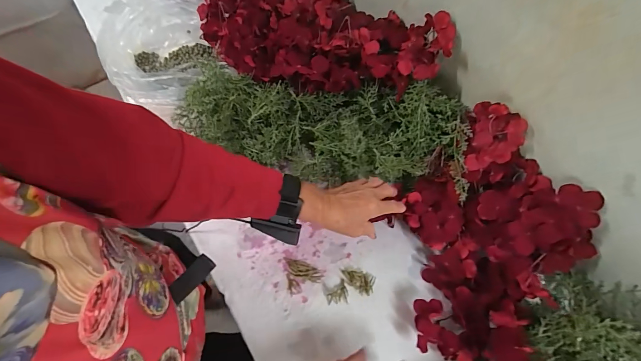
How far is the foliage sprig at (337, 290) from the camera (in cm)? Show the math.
Endpoints: (340, 278), (340, 302)
Actual size ≈ 4.0 cm
Apparent size = 302 − 278 = 24 px
Focal length ≈ 310 px
Distance from the camera = focal length × actual size / apparent size = 310 × 4.0 / 24 = 51.7 cm
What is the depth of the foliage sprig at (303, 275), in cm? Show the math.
Endpoints: (286, 275), (323, 275)
Actual size ≈ 6.4 cm
Apparent size = 323 − 286 = 37 px
Distance from the camera = focal length × actual size / apparent size = 310 × 6.4 / 37 = 53.6 cm
